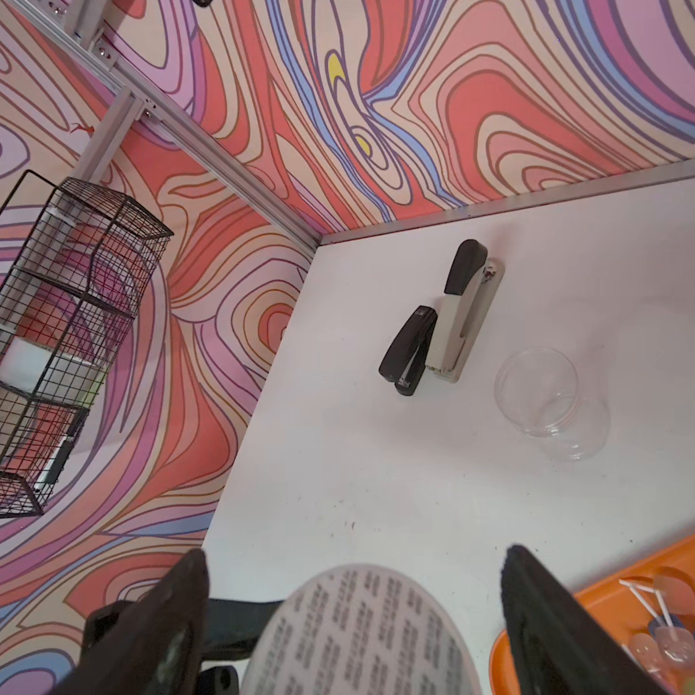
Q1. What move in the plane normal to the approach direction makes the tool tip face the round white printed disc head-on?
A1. 1 millimeter left / 4 millimeters down

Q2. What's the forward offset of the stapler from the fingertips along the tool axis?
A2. about 355 millimeters

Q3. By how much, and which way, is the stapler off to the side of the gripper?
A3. 98 millimeters right

